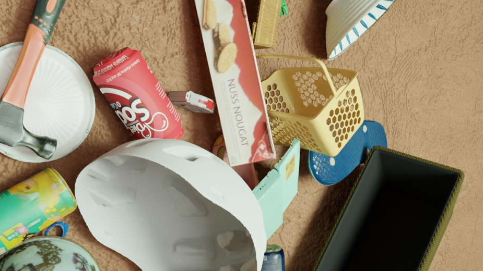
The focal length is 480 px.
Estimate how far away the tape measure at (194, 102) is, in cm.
74.2
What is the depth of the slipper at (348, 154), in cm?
95.3
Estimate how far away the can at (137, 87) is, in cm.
68.5
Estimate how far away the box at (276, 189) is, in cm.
82.3
